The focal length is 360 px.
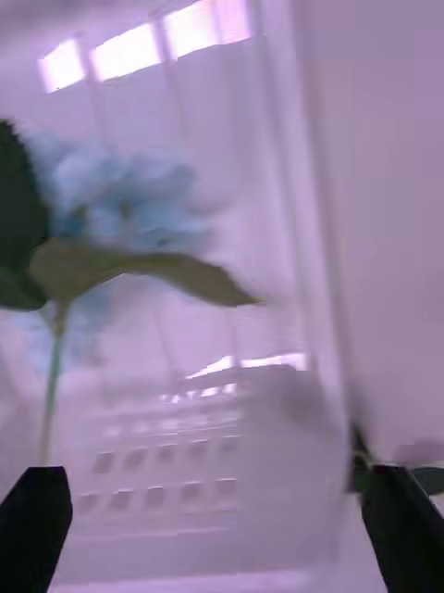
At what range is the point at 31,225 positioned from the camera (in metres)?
0.24

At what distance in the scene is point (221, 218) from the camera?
251 millimetres

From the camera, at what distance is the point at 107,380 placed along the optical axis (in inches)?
11.67

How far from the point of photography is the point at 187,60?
223mm

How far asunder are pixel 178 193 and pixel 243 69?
0.09m

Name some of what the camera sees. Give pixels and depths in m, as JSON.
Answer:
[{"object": "blue flower", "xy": [119, 198], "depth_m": 0.247}]

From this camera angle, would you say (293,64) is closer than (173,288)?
Yes

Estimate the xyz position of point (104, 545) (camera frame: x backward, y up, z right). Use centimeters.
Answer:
(-23.1, -16.0, -7.4)

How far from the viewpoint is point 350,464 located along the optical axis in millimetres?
313

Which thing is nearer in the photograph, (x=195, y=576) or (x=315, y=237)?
(x=195, y=576)

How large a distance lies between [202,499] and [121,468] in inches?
3.09

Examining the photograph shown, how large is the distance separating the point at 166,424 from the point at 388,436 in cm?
18.7

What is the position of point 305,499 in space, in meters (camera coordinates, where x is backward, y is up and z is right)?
(-0.231, -0.130, 0.055)

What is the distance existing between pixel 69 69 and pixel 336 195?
19.1 cm

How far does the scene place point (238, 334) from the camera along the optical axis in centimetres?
27.8

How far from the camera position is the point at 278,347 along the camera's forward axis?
27.9 centimetres

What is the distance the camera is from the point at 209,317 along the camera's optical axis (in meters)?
0.27
